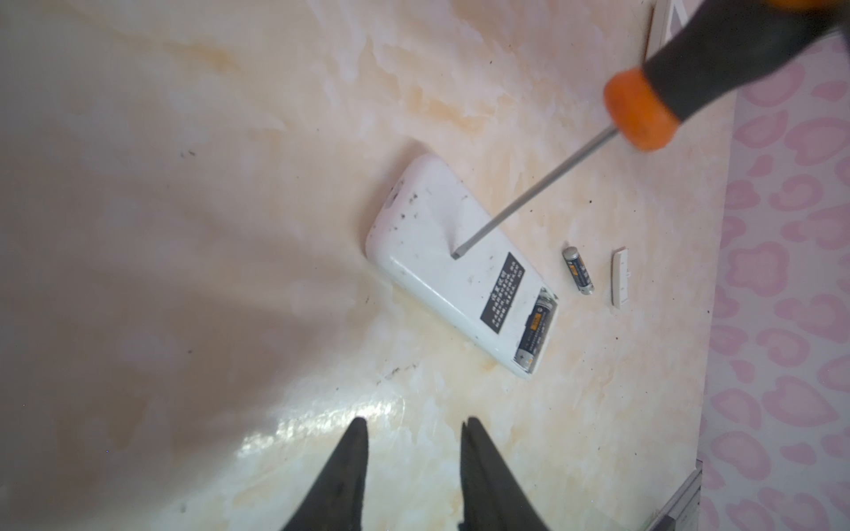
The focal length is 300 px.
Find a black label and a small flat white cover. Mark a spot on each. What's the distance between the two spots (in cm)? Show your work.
Black label: at (503, 292), depth ≈ 15.2 cm
Small flat white cover: at (621, 275), depth ≈ 27.5 cm
Gap in the image plane ≈ 14.7 cm
Depth gap = 27.5 − 15.2 = 12.3 cm
Distance = √(gap in the image plane² + depth gap²) = √(14.7² + 12.3²) = 19.2 cm
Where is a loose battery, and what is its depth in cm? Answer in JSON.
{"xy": [579, 270], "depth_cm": 22.2}
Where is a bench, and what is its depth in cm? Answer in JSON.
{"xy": [230, 230], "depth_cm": 9.8}
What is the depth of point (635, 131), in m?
0.069
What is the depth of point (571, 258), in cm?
21.8
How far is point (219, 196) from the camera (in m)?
0.096
